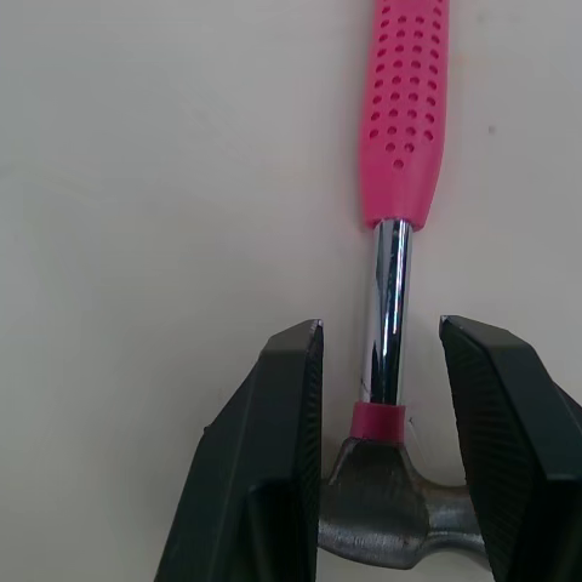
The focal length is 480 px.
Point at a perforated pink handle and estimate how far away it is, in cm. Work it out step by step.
Location: (404, 109)
Opposite edges: (364, 110), (445, 115)
Apparent size = √((445 − 364)² + (115 − 110)²) = 81 px
Physical size ≈ 2.0 cm
Depth = focal length × physical size ÷ apparent size = 480 × 2.0 ÷ 81 = 11.9 cm
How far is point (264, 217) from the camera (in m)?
0.12
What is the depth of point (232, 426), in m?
0.07
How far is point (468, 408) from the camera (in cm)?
8.1
